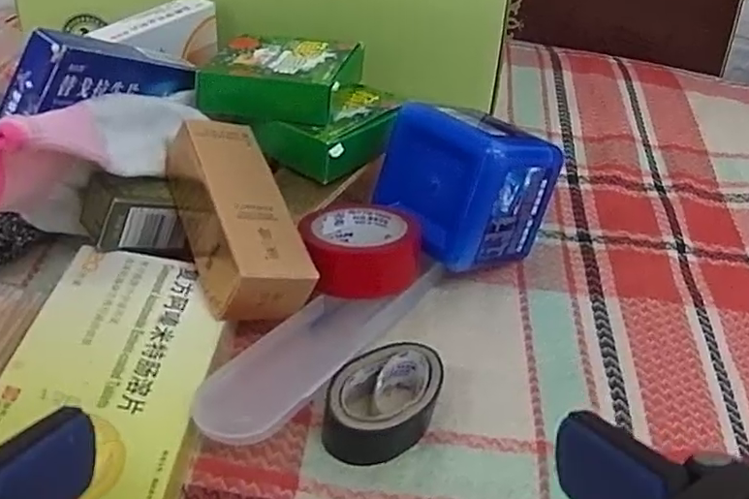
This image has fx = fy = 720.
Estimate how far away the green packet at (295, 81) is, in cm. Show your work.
Physical size ≈ 6.7 cm
Endpoints: (196, 77), (349, 84)
Size in pixels = sqrt((349 - 196)^2 + (84 - 77)^2) = 153 px
Distance from the camera = focal length * physical size / size in pixels = 720 * 6.7 / 153 = 31.5 cm
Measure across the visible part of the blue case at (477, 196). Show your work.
Physical size ≈ 7.0 cm
Endpoints: (384, 162), (540, 219)
Size in pixels = sqrt((540 - 384)^2 + (219 - 162)^2) = 166 px
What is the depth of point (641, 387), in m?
0.254
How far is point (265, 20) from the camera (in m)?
0.367
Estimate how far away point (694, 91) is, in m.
0.444
